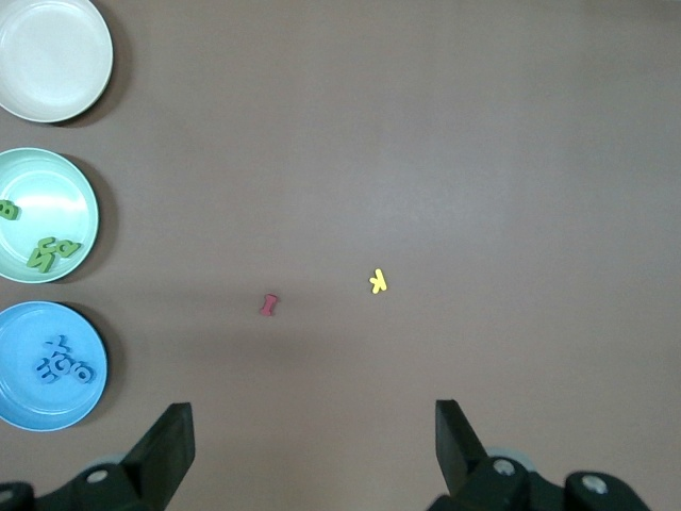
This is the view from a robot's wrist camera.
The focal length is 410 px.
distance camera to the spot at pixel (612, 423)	0.630 meters.
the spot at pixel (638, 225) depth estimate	0.614 meters.
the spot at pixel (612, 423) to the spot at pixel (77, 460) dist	0.839 meters.
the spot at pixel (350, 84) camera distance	0.609 meters.
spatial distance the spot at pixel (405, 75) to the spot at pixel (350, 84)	0.083 meters.
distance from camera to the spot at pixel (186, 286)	0.628 meters.
